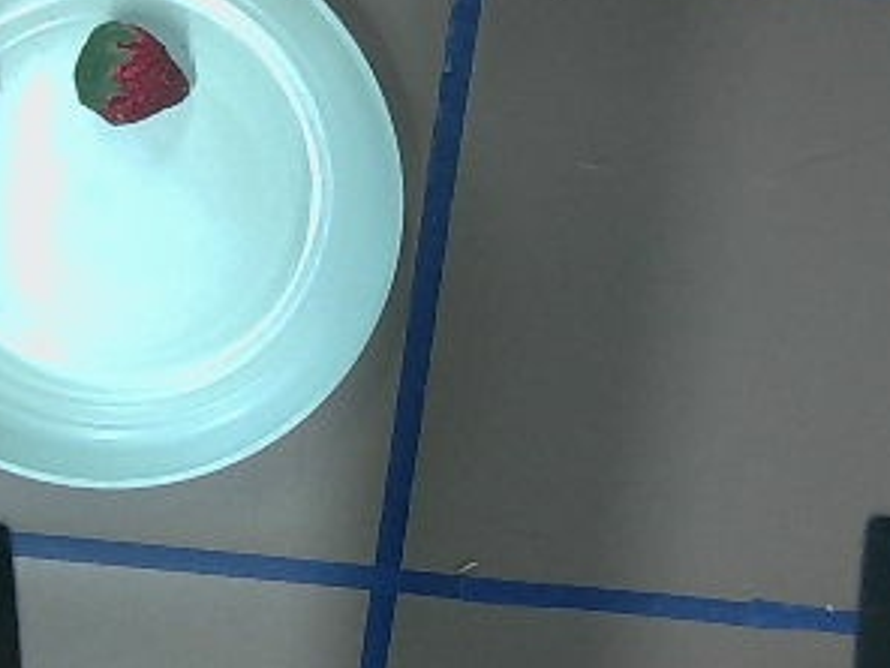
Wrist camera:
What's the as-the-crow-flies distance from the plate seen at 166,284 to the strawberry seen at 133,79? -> 7.8cm
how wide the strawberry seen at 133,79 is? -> 3.1cm
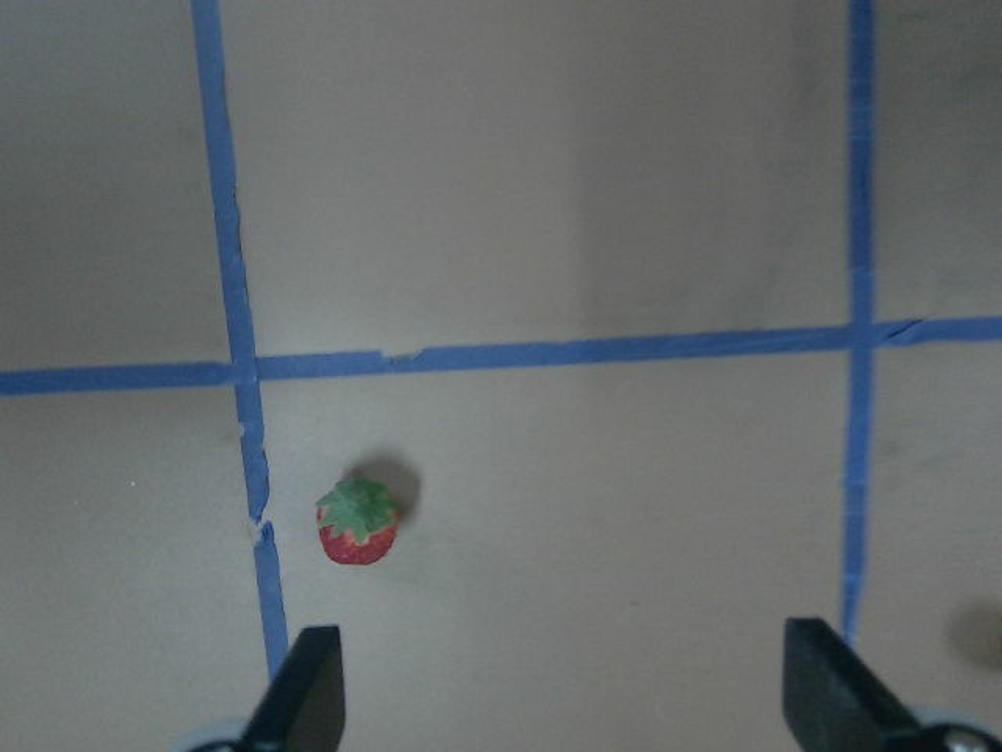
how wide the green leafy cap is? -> 2.4cm
